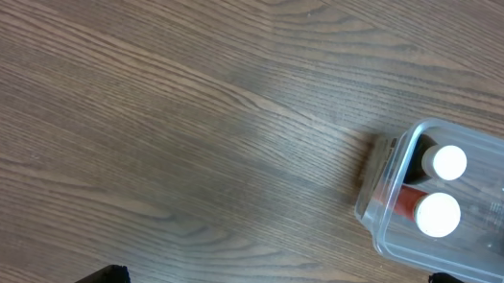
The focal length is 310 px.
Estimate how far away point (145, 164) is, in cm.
34.9
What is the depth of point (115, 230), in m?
0.354
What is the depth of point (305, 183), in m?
0.368
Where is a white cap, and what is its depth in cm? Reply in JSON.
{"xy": [436, 211], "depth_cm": 23.4}
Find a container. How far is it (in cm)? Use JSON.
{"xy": [493, 191], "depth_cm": 39.0}
